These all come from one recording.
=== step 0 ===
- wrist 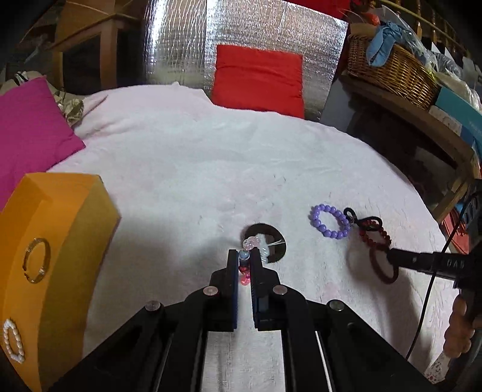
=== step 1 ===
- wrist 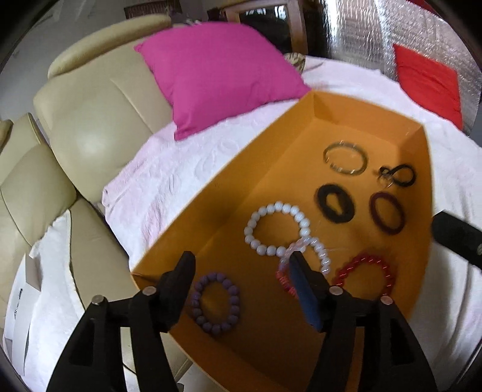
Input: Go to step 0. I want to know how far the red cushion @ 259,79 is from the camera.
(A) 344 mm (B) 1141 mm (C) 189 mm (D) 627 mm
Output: (D)
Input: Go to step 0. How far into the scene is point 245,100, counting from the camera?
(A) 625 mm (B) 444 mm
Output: (A)
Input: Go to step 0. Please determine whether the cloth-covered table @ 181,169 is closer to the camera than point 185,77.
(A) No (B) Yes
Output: (B)
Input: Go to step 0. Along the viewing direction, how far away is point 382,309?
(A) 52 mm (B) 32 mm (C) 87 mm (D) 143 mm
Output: (D)
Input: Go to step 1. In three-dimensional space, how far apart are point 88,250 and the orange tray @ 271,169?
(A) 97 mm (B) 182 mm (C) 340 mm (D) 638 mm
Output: (C)
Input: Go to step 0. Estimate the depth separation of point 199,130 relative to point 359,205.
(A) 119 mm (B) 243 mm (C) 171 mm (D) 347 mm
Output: (A)
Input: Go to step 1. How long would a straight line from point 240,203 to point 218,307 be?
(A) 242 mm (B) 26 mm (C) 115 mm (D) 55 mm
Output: (C)
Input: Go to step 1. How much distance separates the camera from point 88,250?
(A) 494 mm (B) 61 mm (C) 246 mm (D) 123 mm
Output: (C)
